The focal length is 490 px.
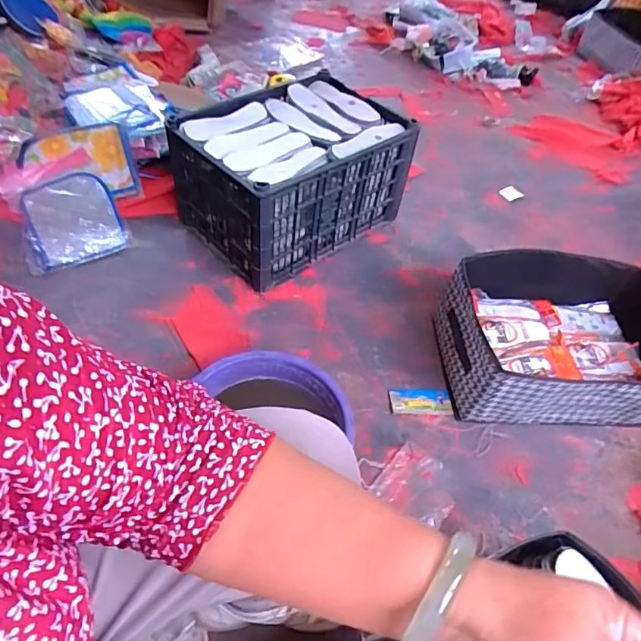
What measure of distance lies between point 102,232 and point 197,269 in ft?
0.91

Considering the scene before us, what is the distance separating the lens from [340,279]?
4.024ft

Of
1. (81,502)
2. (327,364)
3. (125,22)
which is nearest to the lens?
(81,502)

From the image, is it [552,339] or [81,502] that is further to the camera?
[552,339]

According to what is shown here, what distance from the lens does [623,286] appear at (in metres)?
1.07

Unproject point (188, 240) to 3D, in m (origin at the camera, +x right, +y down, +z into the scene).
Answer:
(-0.342, -0.207, 1.265)

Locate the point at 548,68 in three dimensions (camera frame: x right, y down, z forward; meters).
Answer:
(0.974, -1.078, 2.094)

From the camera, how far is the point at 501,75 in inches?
78.29

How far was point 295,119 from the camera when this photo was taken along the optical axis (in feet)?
3.87

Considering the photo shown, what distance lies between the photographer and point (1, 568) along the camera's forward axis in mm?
218

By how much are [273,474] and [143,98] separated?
5.196 feet

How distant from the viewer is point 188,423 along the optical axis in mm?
314

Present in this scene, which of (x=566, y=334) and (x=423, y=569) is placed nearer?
(x=423, y=569)

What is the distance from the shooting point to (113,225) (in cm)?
127.2

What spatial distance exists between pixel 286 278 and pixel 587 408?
701 millimetres

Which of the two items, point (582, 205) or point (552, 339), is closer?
point (552, 339)

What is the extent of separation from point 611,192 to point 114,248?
4.900 feet

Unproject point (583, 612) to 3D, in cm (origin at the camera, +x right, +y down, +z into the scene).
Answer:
(12.9, 14.4, 24.1)

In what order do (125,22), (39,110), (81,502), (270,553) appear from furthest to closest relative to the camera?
(125,22) → (39,110) → (270,553) → (81,502)

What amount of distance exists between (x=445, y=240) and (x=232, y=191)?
667mm

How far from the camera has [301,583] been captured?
11.15 inches

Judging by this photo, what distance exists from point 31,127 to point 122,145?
0.23 metres

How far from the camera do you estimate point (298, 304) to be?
1111 millimetres
